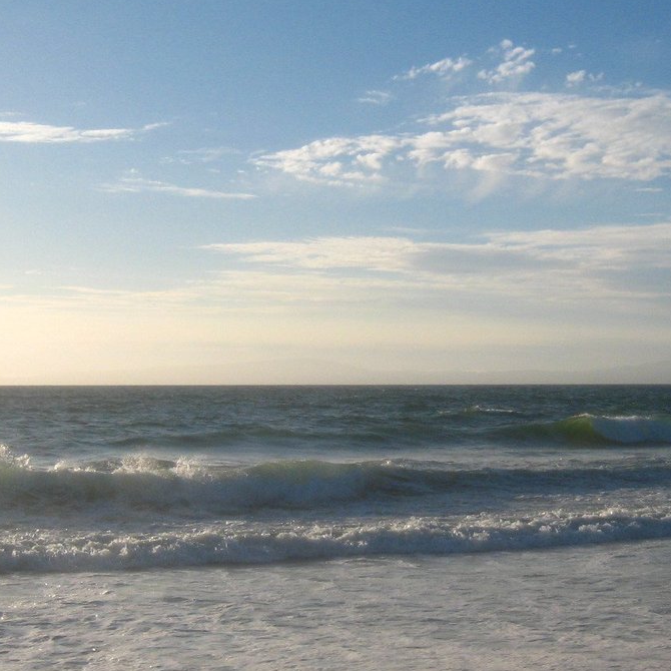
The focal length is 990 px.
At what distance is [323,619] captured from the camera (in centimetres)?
862

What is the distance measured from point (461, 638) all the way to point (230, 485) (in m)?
9.95

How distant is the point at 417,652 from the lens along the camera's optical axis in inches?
294

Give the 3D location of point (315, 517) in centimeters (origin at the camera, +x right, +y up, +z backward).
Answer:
(-31, -291, -1562)

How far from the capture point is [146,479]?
17263 mm

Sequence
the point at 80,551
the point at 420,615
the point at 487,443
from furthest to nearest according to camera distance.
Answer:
the point at 487,443
the point at 80,551
the point at 420,615

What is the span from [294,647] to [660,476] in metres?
14.8

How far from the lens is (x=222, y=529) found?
1364cm

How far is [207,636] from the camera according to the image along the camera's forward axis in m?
7.94

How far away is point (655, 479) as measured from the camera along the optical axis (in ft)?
66.5

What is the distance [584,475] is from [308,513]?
23.2ft

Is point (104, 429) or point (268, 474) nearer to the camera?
point (268, 474)

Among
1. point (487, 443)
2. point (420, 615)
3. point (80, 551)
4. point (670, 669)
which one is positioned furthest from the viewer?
point (487, 443)

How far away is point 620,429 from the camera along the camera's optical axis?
3083cm

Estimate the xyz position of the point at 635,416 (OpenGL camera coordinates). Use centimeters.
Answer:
(1042, -284, -3437)

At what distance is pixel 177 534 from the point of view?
13.0 meters

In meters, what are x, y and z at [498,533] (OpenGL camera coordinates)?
(2.20, -2.69, -13.28)

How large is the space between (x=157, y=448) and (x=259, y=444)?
9.30ft

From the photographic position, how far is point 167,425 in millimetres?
34342

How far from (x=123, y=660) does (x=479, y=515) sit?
9.11 metres

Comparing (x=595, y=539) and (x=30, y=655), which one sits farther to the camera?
(x=595, y=539)

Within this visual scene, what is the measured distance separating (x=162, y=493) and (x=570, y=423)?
58.0ft

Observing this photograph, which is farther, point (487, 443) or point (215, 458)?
point (487, 443)
